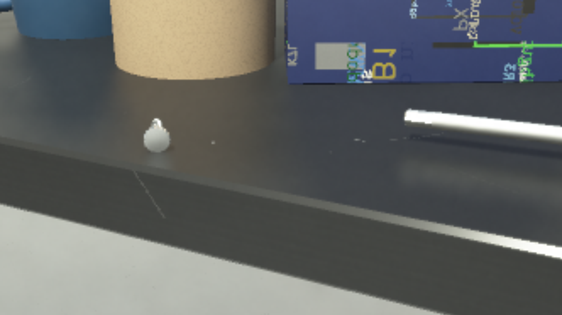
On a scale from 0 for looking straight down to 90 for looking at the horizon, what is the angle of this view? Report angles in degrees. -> 69°.
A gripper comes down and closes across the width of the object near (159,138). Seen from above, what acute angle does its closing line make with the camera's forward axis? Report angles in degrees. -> 82°.
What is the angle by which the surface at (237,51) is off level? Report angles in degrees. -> 89°.
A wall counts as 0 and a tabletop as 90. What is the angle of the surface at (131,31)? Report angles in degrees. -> 1°.
